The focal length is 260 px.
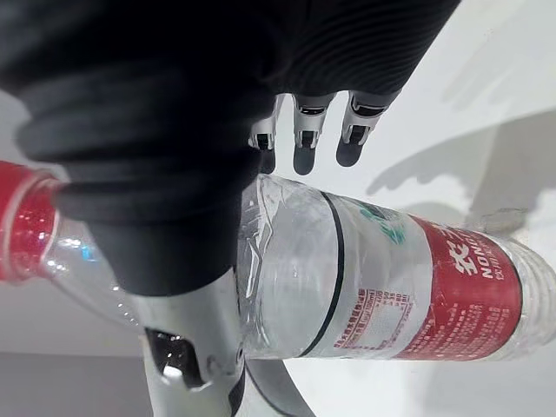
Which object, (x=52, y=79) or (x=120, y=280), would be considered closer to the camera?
(x=52, y=79)

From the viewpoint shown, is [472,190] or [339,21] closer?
[339,21]

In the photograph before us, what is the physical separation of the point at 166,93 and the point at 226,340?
0.200ft

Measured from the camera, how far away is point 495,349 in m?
0.125

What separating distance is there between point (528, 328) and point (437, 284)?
0.073 meters

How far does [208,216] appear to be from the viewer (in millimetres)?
60

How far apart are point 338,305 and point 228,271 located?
38 millimetres

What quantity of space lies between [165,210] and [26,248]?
0.169 ft

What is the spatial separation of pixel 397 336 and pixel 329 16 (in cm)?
10.2

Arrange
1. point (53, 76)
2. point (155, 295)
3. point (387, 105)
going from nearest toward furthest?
point (53, 76) < point (155, 295) < point (387, 105)

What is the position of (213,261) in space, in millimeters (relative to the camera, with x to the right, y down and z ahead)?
(-14, 11, 64)

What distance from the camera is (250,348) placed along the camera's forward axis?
3.55 inches

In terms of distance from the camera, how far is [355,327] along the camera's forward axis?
0.088 metres

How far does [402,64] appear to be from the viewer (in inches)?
2.93

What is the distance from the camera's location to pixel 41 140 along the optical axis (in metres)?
0.049

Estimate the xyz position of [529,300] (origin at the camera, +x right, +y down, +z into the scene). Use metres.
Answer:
(0.120, 0.039, 0.121)

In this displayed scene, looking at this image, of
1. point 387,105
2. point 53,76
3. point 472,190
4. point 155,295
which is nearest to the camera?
point 53,76

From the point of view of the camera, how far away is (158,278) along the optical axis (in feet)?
0.201

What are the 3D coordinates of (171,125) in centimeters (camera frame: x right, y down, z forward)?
(-1.7, -1.6, 4.7)

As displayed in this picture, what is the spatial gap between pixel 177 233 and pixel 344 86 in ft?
0.213

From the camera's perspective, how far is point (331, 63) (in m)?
0.069

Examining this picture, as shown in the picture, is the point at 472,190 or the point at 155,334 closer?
the point at 155,334

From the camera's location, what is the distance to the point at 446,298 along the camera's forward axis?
0.328ft
